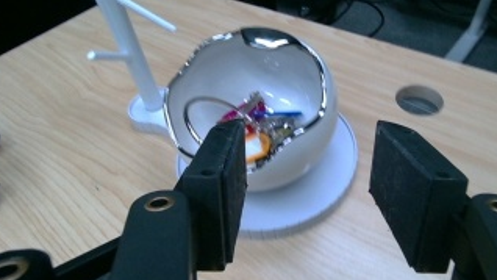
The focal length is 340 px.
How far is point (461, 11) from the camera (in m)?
1.679
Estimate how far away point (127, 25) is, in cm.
30.4
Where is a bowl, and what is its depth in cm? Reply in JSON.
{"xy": [253, 77], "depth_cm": 32.3}
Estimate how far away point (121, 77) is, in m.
0.439
